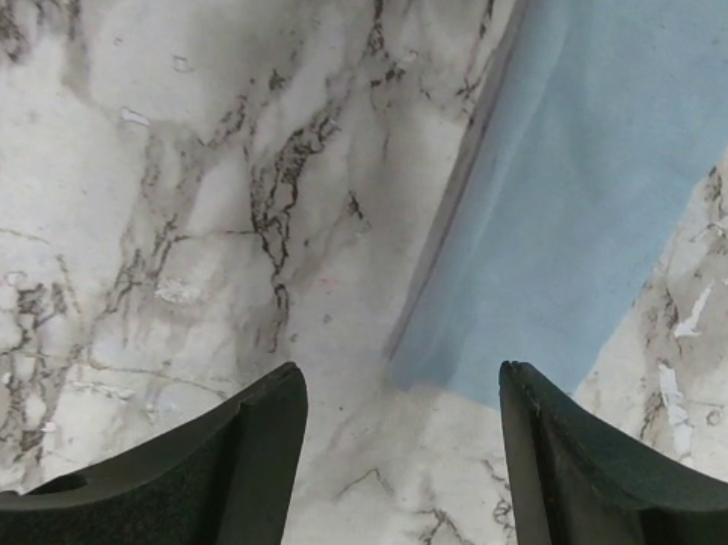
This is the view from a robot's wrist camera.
Query: If the gripper moves 4.5 centimeters in the direction it points, is it still short of the light blue cloth at (642, 46), or not? (yes/no)
Result: Yes.
Query: With a tolerance of 3.3 centimeters, is the gripper pointed at the light blue cloth at (642, 46)? (yes/no)
Result: No.
